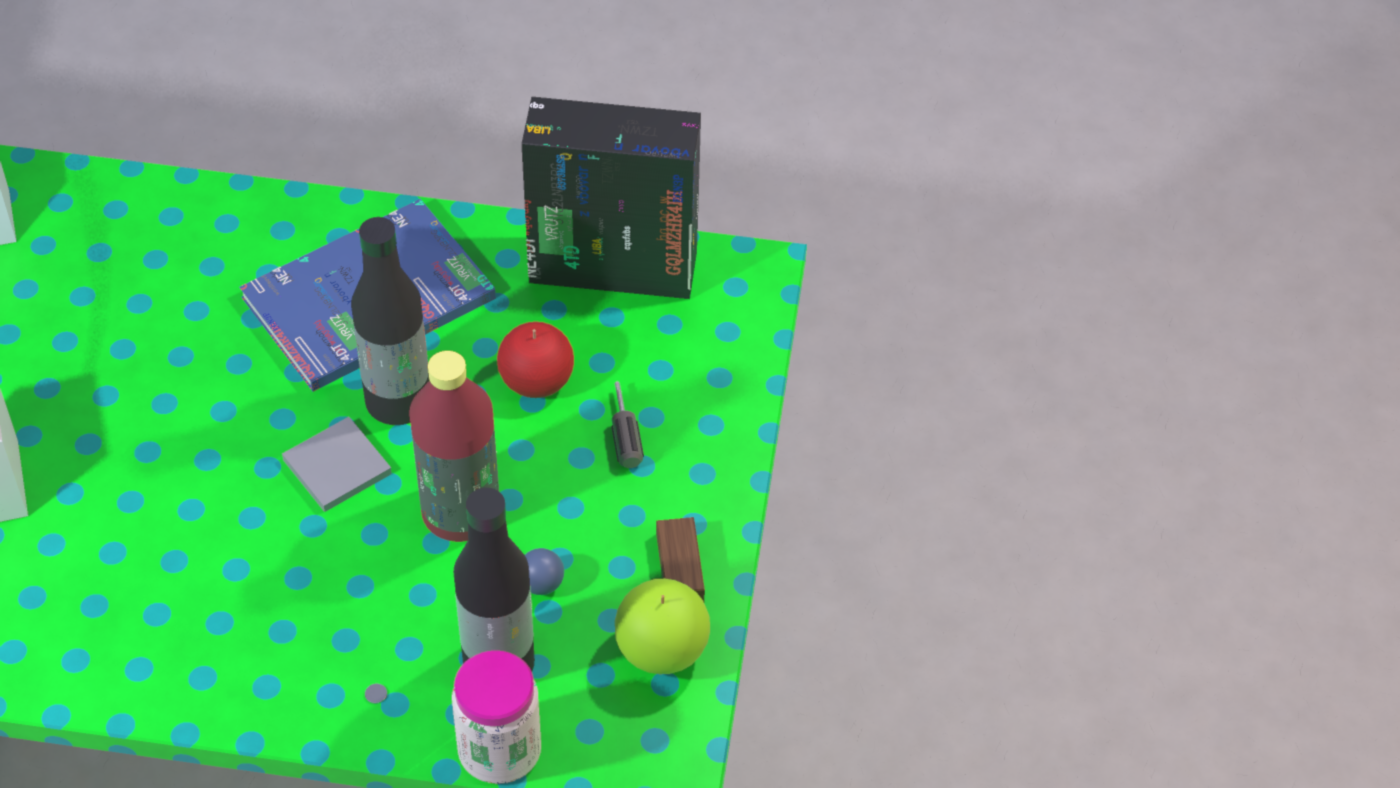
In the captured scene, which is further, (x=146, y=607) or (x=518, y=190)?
(x=518, y=190)

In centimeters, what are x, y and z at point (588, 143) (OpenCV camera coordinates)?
(-9.7, -21.9, 218.2)

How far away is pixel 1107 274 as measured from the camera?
3.294 m

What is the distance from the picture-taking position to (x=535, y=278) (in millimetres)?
2326

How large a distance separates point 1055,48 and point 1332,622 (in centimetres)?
98.6

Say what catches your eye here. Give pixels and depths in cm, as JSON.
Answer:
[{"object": "block", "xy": [680, 553], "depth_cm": 212.7}, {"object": "ball", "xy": [544, 571], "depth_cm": 209.7}]

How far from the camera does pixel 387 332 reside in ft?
6.972

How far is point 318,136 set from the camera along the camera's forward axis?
11.201 ft

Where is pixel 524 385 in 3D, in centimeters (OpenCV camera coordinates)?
(-15.6, -0.8, 221.4)

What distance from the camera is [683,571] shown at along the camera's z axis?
6.944ft

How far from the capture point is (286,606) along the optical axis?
2.113 metres

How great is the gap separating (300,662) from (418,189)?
54.07 inches

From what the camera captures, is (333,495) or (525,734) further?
(333,495)

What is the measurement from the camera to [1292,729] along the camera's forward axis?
2.883 m

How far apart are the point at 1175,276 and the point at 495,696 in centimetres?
161.1

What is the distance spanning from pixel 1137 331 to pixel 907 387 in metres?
0.318

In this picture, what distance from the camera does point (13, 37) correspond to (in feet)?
11.537
